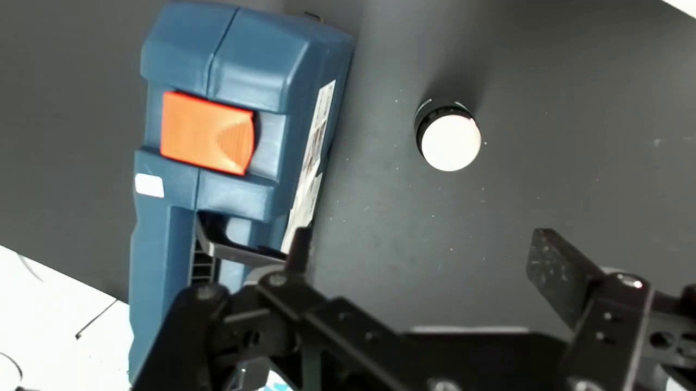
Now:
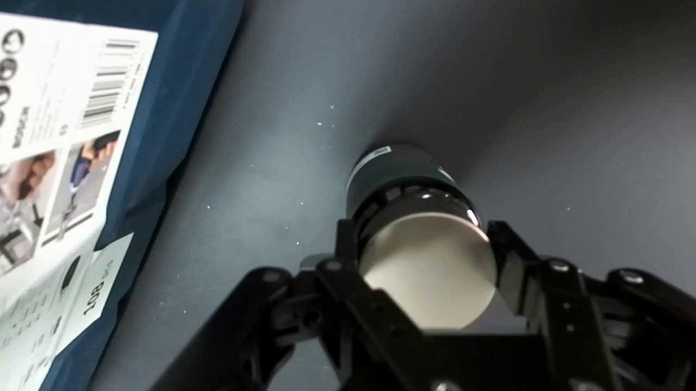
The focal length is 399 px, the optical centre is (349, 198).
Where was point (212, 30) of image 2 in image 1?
[342, 70]
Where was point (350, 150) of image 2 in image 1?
[412, 107]
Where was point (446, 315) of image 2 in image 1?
[468, 159]
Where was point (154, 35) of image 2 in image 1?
[333, 80]
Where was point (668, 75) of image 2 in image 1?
[579, 23]
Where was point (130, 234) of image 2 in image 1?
[322, 173]
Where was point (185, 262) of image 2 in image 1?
[340, 192]
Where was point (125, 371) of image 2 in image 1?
[318, 263]
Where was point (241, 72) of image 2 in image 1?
[351, 85]
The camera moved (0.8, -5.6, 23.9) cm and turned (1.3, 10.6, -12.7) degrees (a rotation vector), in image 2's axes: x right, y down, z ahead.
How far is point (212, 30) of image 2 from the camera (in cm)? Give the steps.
In image 1: (342, 70)
Lens distortion: small
With the camera's turn undone = (342, 70) rotated by (-1.3, -10.6, 12.7) degrees = (296, 72)
Parallax in x = 296 - 212 = 84 px
Pixels from centre = 296 - 349 = -53 px
Depth = (focal length * move right - pixels from centre * move ahead) / parallax = (399 * 0.8 - (-53) * 23.9) / 84 = (319.2 - (-1266.7)) / 84 = 1585.9 / 84 = 18.9 cm
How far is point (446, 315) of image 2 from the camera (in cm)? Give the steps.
In image 1: (468, 159)
Lens distortion: small
With the camera's turn undone = (468, 159) rotated by (-1.3, -10.6, 12.7) degrees = (396, 187)
Parallax in y = 187 - 315 = -128 px
Pixels from centre = 187 - 198 = -11 px
Depth = (focal length * move down - pixels from centre * move ahead) / parallax = (399 * (-5.6) - (-11) * 23.9) / (-128) = (-2234.4 - (-262.9)) / (-128) = -1971.5 / (-128) = 15.4 cm
